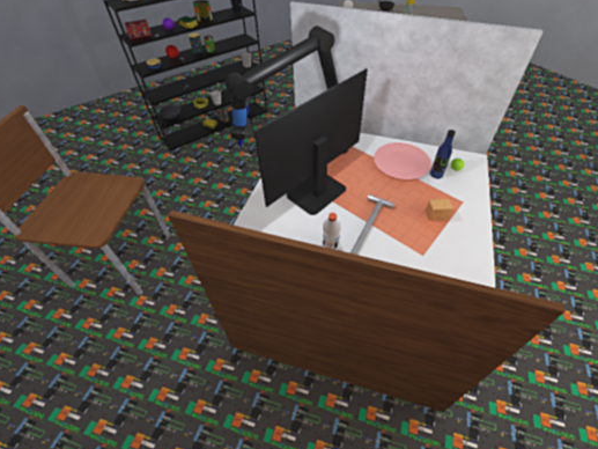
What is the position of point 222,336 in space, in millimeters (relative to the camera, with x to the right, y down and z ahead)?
(-370, 542, 1743)

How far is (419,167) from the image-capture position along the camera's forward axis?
1.522 meters

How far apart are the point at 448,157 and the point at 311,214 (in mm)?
617

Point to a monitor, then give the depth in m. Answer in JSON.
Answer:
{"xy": [307, 146], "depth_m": 1.210}

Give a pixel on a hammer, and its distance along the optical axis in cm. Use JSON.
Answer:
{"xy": [370, 220], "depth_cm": 131.2}

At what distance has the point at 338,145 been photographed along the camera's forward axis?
135.7 centimetres

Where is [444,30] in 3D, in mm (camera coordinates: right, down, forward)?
(575, -766, 1294)

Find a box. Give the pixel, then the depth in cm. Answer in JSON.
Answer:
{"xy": [438, 210], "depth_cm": 128.3}

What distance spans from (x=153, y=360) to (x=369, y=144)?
4.739 feet

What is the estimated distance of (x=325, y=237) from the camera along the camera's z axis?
1.213 metres

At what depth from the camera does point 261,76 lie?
1.121 meters

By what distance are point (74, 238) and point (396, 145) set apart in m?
1.507

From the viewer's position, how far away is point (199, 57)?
2362 millimetres

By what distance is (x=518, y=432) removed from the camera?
142.4 centimetres

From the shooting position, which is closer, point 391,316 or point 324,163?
point 391,316

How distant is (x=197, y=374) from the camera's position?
5.371ft

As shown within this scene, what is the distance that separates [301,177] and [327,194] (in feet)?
0.595

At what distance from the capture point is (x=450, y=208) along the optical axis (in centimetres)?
128.0

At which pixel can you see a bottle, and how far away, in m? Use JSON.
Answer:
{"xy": [331, 232], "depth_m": 1.173}

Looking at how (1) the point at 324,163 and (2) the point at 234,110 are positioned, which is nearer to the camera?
(2) the point at 234,110

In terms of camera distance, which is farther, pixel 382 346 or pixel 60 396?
pixel 60 396
